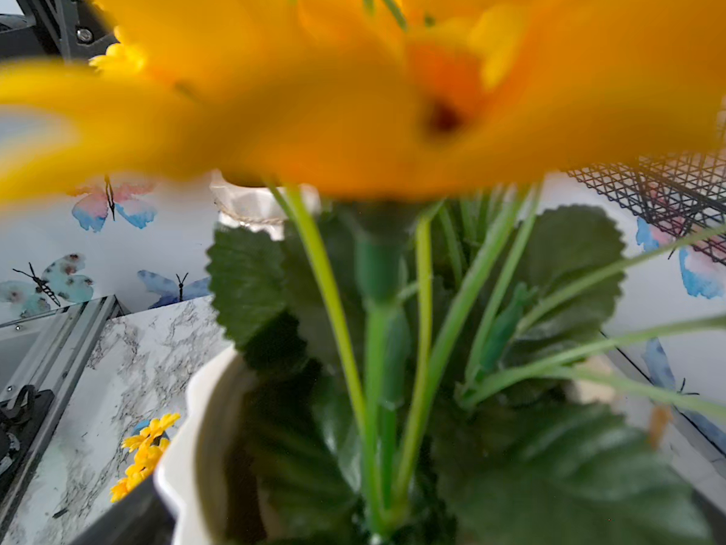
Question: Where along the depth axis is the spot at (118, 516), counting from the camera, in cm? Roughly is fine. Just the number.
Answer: 8

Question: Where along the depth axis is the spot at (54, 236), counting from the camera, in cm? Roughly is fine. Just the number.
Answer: 71

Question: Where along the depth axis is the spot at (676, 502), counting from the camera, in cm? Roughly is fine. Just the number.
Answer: 7

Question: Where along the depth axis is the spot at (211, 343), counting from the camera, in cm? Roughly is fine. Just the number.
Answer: 65

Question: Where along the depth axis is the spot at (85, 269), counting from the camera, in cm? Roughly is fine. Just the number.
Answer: 75

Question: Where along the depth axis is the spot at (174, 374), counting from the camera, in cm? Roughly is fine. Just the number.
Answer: 61

